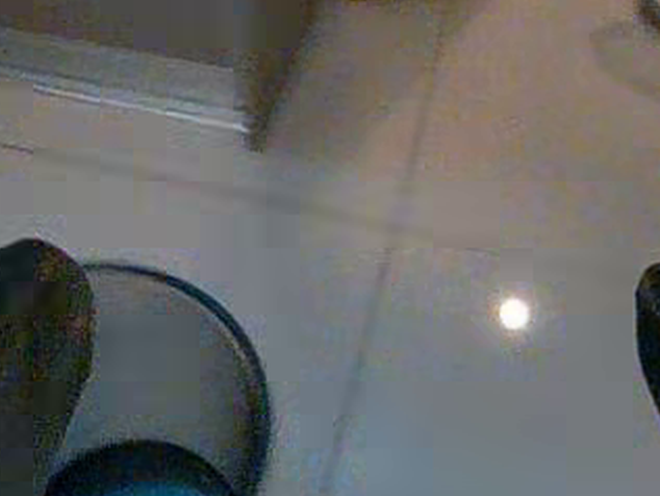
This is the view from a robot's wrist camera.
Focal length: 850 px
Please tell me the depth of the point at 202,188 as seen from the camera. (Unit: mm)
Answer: 935
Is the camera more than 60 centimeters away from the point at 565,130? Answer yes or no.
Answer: yes
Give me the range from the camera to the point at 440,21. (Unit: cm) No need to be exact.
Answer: 111
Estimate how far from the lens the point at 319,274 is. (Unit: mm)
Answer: 886
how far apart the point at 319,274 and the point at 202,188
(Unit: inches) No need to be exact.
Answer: 7
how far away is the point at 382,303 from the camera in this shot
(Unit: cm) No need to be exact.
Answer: 87
